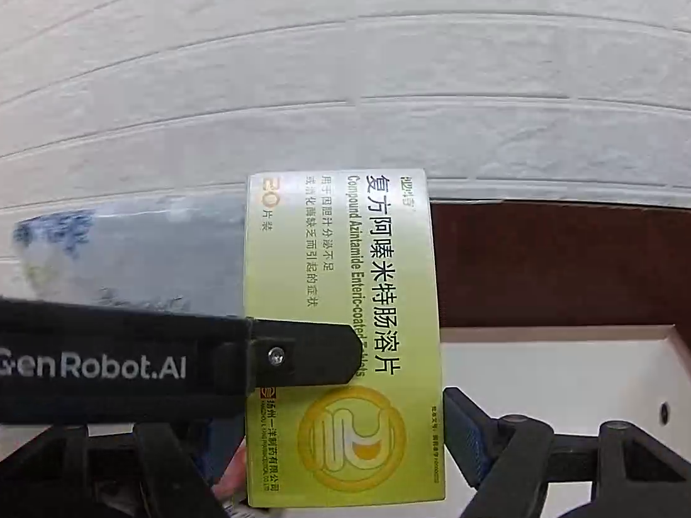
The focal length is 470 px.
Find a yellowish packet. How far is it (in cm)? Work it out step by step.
Pixel: (337, 246)
Edge pixels: (337, 171), (346, 504)
Apparent size = sqrt((346 - 337)**2 + (504 - 171)**2) = 333 px
Physical size ~ 9.3 cm
Distance from the camera = focal length * physical size / apparent size = 470 * 9.3 / 333 = 13.1 cm
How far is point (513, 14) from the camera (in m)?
0.337
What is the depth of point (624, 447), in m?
0.077
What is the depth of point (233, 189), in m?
0.449
